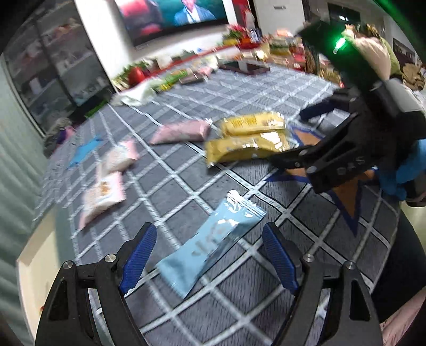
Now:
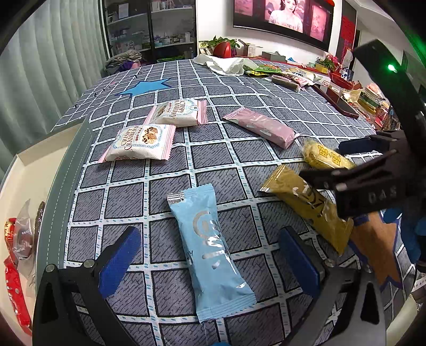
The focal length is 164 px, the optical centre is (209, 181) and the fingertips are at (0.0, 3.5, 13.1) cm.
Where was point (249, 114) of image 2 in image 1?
[168, 129]
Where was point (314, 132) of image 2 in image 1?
[228, 109]
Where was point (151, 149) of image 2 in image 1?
[110, 198]
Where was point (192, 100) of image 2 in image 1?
[122, 144]
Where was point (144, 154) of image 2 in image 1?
[107, 204]
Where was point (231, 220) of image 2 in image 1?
[184, 215]
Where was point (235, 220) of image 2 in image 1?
[188, 213]
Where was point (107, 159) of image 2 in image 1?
[86, 222]
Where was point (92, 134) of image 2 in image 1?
[66, 211]
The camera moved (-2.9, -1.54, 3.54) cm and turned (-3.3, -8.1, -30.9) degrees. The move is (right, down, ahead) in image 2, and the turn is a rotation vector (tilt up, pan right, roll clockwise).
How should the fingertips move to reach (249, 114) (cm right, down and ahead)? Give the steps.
In image 1: (168, 129)
Lens distortion: too large to triangulate
Estimated depth ≈ 19.3 cm
Right of the camera ≈ 5.2 cm
Down from the camera ≈ -8.6 cm
Offset = (right, down, depth) - fingertips = (5.2, -8.6, 19.3) - (0.0, 3.5, 13.1) = (5.2, -12.1, 6.2) cm
If I closed now, would that point be between the fingertips? no
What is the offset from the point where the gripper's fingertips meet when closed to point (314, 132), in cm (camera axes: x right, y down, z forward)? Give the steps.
In image 1: (228, 109)
Lens distortion: too large to triangulate
Estimated depth ≈ 18.8 cm
Right of the camera ≈ 14.9 cm
Down from the camera ≈ -6.9 cm
Offset = (right, down, depth) - fingertips = (14.9, -6.9, 18.8) - (0.0, 3.5, 13.1) = (14.9, -10.4, 5.7) cm
If I closed now, would that point be between the fingertips? no
